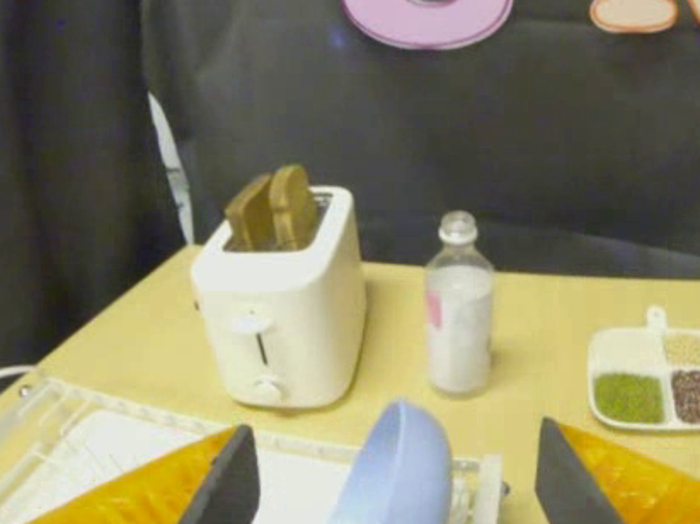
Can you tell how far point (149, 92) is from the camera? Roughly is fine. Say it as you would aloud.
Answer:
thirty-six inches
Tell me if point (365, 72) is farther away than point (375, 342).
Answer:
yes
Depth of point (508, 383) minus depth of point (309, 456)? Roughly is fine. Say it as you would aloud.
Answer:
three inches
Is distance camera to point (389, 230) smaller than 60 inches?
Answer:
yes
